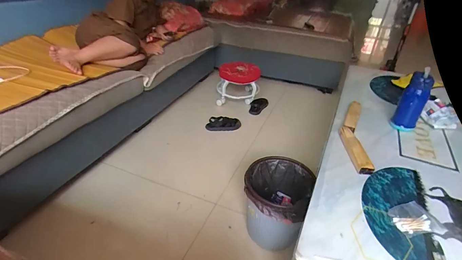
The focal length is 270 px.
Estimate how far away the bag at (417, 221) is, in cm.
63.7
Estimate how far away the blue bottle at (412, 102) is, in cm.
94.5
